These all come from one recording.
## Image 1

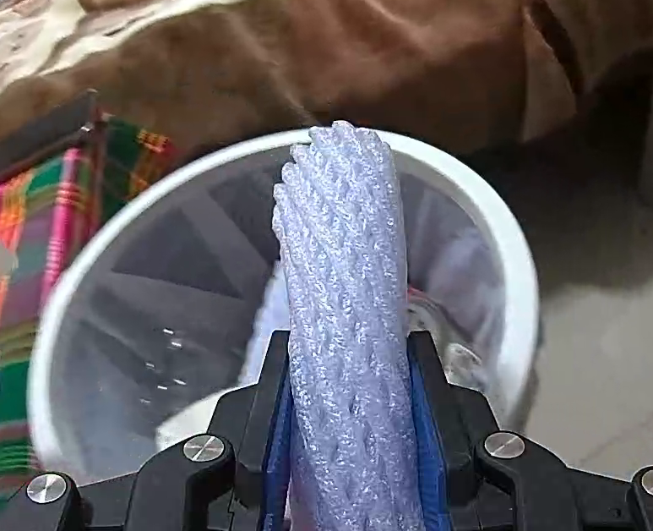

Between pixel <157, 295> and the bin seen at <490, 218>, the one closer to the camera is the bin seen at <490, 218>.
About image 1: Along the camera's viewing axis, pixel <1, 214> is fourteen inches out.
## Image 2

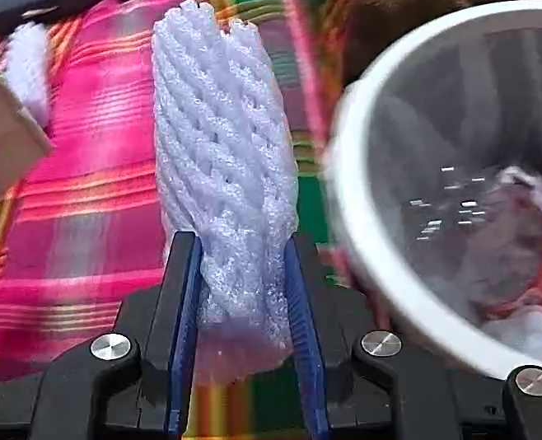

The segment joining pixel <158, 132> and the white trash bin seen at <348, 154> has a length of four inches.
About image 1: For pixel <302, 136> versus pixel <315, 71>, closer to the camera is pixel <302, 136>.
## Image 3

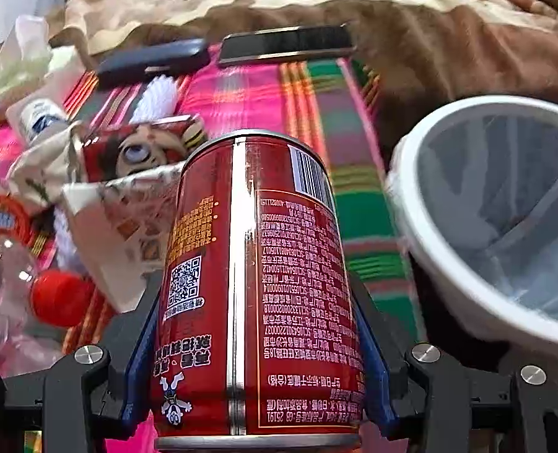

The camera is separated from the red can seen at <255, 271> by three inches.
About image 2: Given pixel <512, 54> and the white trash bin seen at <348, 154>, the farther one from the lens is pixel <512, 54>.
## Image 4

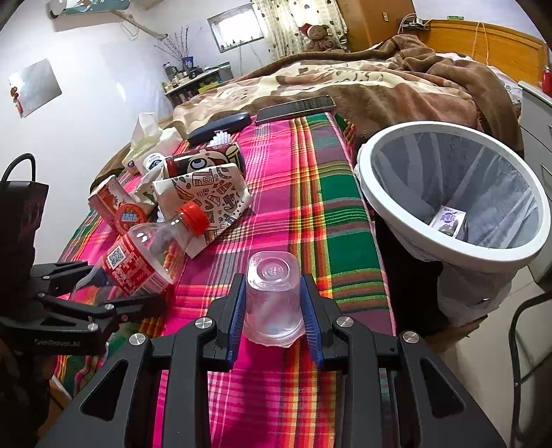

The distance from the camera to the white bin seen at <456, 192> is ten inches.
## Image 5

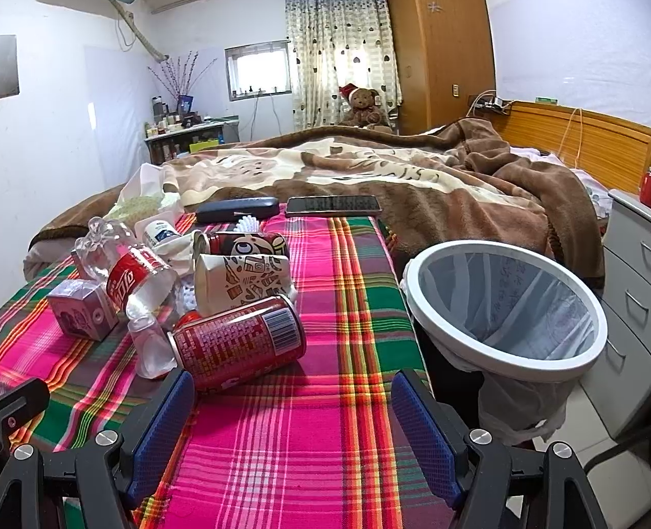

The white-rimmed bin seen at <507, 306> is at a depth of sixteen inches.
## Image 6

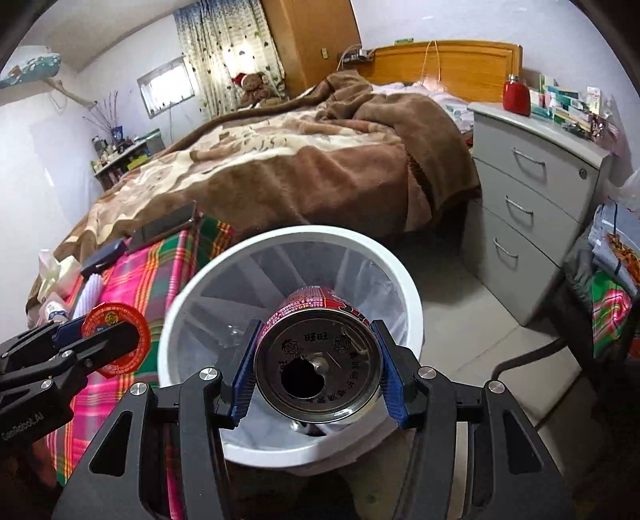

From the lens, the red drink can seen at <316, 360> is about three inches away.
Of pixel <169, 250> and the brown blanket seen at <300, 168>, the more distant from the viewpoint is the brown blanket seen at <300, 168>.
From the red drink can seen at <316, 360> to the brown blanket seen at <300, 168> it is twenty-two inches.
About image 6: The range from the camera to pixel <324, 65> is fifty-six inches.
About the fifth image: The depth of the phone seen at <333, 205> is twenty inches.
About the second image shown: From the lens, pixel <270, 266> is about five inches away.
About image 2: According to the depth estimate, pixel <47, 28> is fifteen inches from the camera.
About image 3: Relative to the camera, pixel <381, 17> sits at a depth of twenty-two inches.
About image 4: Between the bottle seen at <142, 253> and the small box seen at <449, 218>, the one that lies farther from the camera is the small box.
